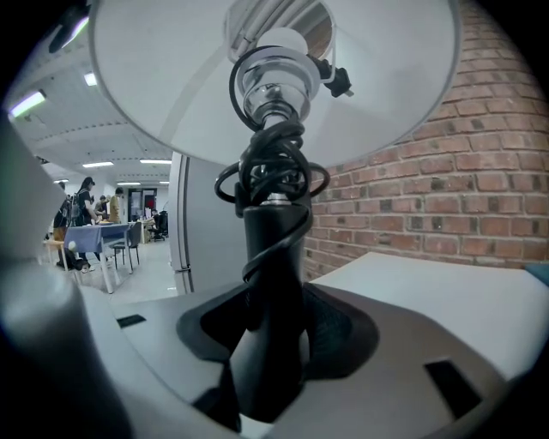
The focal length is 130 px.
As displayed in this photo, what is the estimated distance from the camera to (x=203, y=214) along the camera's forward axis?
17.13 inches

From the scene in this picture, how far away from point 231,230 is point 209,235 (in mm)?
85

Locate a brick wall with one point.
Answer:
[463, 188]

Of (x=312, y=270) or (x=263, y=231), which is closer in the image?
(x=263, y=231)

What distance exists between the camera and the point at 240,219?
51.8cm

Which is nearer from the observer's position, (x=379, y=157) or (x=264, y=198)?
(x=264, y=198)

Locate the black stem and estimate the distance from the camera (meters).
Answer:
(269, 274), 0.078 meters

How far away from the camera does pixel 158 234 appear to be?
3.879 metres

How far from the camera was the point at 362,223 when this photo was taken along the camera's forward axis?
44.2cm

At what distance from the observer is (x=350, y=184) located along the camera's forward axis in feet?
1.566

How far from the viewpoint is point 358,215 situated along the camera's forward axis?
17.99 inches

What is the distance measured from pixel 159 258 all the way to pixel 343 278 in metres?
3.338

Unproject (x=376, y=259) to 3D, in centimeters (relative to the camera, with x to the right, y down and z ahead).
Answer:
(30.9, 12.1, 34.5)

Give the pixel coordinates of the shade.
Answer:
(171, 77)

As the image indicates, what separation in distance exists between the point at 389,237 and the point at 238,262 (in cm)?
57.4

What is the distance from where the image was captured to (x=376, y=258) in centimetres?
35.1

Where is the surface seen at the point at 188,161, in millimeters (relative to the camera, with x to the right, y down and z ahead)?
(-325, -215, 392)

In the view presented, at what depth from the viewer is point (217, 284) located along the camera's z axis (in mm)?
460

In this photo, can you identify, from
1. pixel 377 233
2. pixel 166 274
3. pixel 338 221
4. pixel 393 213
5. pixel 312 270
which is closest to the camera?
pixel 393 213

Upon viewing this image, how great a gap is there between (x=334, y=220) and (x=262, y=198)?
0.528 metres
